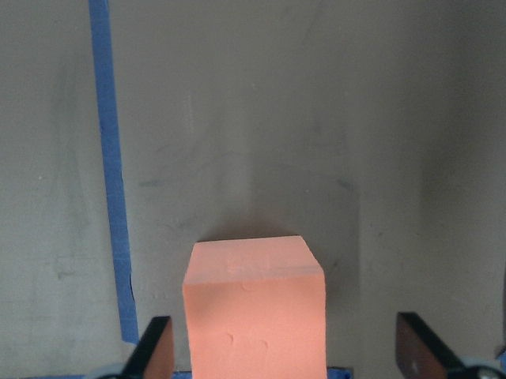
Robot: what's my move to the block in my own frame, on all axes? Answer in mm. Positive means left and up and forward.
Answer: +12, +15, -3
